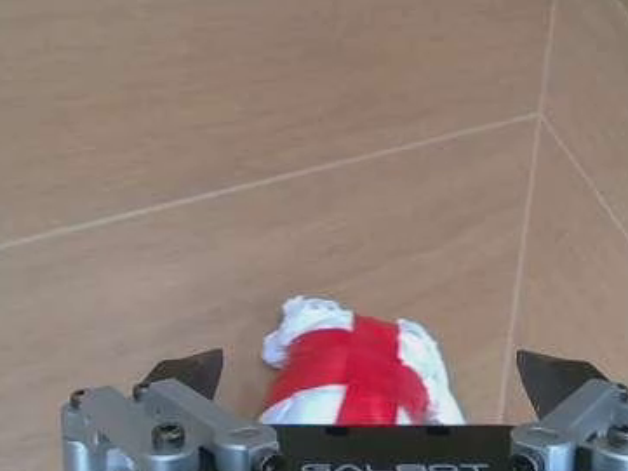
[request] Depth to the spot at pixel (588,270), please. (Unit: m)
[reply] Approximately 0.329m.
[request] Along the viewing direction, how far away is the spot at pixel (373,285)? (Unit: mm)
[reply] I'd say 287mm.
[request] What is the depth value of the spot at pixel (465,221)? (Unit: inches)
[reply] About 12.6in from the camera.
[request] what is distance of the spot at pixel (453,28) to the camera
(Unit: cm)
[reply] 39.1cm from the camera.
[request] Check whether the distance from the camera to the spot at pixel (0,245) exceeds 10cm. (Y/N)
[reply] Y
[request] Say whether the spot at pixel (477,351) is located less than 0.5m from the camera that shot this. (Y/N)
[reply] Y
